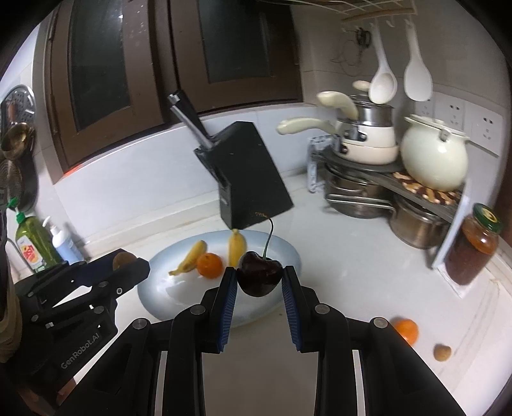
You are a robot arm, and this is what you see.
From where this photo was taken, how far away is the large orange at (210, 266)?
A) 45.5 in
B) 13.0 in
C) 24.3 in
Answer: B
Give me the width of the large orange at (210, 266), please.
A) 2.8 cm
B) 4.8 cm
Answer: B
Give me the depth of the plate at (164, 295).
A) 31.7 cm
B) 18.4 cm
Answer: A
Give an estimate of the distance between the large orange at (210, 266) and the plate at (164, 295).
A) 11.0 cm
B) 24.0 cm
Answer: A
